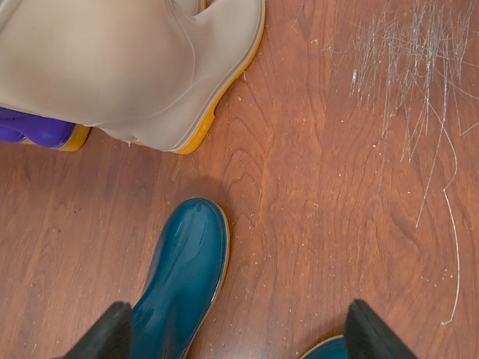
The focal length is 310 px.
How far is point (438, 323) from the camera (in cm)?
27.9
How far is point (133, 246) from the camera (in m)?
0.394
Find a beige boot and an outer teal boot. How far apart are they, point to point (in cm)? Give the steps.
Beige boot: at (68, 38), depth ≈ 20.8 cm
Outer teal boot: at (189, 263), depth ≈ 31.4 cm
Offset across the image ≈ 19.1 cm
Depth offset = 31.4 − 20.8 = 10.6 cm
Distance = √(offset across the image² + depth offset²) = √(19.1² + 10.6²) = 21.8 cm
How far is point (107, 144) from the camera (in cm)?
44.6
